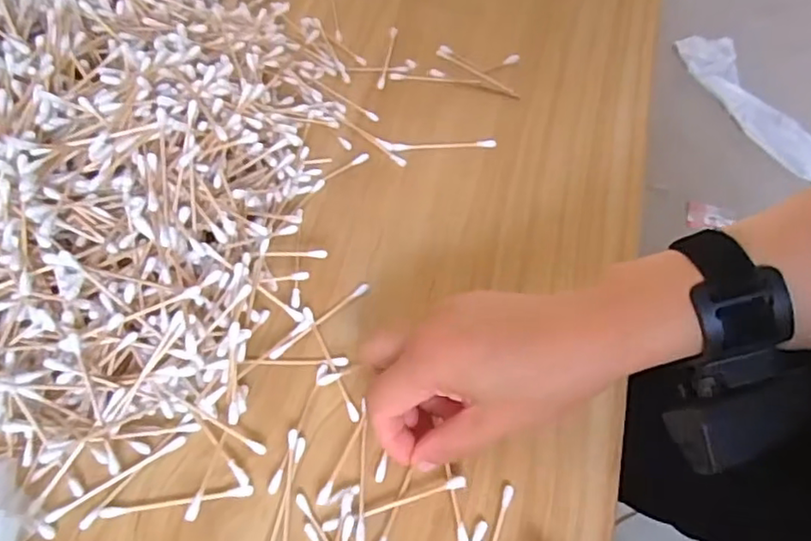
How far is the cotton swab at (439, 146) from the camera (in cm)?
43.2
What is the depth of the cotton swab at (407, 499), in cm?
30.2
